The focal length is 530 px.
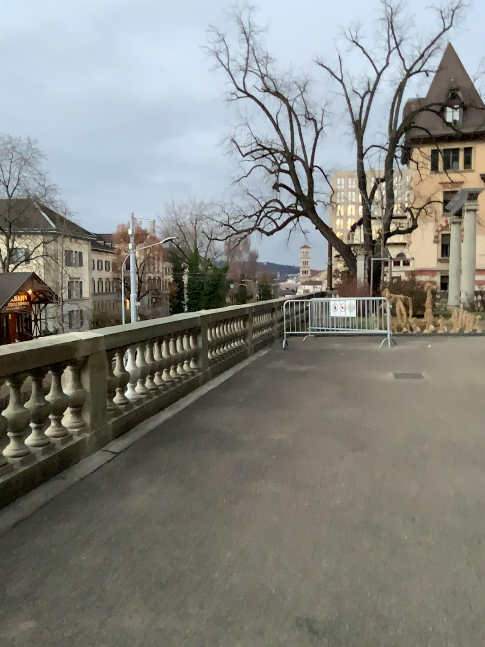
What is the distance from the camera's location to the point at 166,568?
2859 millimetres

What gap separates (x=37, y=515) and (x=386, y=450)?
2.82m

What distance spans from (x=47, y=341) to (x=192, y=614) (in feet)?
7.68

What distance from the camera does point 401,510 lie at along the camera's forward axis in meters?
3.44

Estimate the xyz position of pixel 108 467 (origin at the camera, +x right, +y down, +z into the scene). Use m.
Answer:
(-1.10, 1.25, 4.43)

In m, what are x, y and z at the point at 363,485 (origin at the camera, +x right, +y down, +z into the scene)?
(0.89, 1.23, 3.88)

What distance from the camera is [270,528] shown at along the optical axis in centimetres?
328

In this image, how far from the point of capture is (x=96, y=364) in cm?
486

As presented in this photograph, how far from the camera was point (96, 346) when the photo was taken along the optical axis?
482 centimetres

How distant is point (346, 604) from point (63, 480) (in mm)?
2474

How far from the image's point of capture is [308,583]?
105 inches

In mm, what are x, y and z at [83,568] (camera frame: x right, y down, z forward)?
(-851, 1357, 2877)

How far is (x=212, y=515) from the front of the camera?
3494 mm

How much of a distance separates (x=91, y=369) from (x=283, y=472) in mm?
1946

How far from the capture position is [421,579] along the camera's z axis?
2662mm

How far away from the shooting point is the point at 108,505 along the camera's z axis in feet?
12.1
